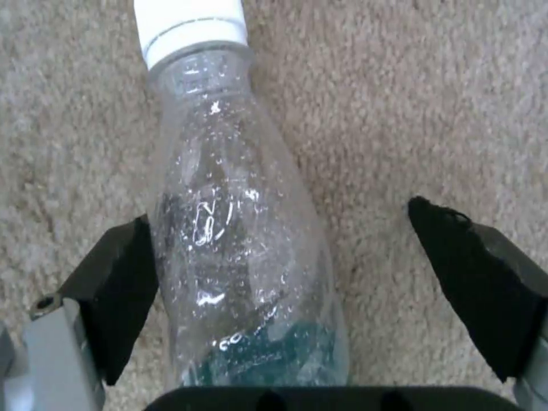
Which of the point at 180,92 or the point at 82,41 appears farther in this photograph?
the point at 82,41

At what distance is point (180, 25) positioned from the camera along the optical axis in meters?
0.09

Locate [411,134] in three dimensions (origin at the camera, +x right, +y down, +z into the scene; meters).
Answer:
(0.060, -0.024, 0.122)

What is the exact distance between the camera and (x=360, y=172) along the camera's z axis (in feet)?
0.40

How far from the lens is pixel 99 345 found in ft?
0.24

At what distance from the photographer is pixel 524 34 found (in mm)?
119

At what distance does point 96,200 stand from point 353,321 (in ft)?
0.39

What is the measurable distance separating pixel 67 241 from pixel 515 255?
0.17m

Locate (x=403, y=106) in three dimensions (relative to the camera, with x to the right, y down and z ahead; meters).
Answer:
(0.056, -0.033, 0.120)

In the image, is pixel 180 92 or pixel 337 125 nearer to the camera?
pixel 180 92

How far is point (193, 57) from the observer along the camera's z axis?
0.297ft

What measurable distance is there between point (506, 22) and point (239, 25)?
113 millimetres

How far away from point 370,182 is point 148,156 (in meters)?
0.10

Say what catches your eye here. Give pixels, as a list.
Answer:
- bottle (240, 229)

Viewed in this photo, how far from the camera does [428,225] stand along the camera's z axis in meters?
0.11

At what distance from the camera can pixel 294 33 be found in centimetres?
11.6

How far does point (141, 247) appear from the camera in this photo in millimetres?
96
